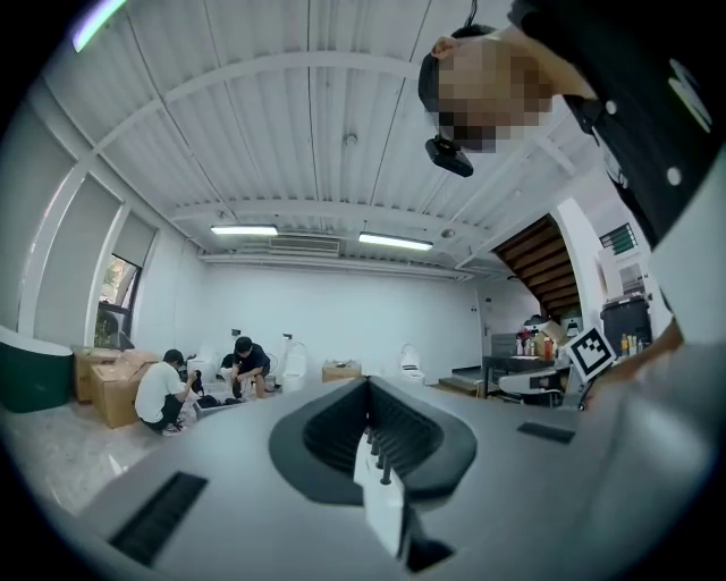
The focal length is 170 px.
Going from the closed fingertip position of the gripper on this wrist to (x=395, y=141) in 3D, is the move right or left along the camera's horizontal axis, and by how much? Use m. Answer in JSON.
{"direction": "right", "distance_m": 0.282}

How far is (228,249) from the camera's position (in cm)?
323.7

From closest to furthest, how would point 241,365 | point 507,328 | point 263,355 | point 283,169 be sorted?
point 283,169 < point 241,365 < point 263,355 < point 507,328

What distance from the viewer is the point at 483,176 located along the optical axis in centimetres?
152.6

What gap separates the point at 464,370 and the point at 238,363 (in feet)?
14.53

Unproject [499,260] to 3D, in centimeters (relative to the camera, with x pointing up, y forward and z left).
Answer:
(66.8, 305.2, -285.1)

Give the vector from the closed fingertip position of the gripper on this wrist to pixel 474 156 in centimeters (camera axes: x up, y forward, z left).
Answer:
(145.8, 120.2, -112.6)

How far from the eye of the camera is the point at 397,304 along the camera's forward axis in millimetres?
3633

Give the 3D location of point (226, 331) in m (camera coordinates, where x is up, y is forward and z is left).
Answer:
(-0.826, 2.937, 2.853)

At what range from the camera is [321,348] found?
3.19 m

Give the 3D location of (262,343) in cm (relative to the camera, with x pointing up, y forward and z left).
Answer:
(-101.5, 302.8, 201.3)

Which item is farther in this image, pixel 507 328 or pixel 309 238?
pixel 507 328

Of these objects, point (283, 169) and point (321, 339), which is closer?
point (283, 169)

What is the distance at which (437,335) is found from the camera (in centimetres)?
360.6

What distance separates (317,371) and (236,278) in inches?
103.10

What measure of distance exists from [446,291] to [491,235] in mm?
1743

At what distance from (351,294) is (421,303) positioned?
1.57m

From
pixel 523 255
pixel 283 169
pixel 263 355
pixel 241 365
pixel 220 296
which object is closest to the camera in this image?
pixel 283 169

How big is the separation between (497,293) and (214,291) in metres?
7.16

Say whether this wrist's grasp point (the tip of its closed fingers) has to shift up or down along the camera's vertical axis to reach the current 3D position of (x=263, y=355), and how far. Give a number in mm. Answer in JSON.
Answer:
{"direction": "down", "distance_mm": 850}

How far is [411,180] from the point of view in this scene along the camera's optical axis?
177.0 centimetres

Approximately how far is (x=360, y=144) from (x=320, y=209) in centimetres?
97.0

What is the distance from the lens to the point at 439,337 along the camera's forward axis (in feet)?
11.83

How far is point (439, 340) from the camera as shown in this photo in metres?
3.58

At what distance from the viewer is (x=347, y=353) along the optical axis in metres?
3.24

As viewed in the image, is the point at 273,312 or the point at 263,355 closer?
the point at 263,355

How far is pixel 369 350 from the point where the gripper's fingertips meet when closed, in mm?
3394
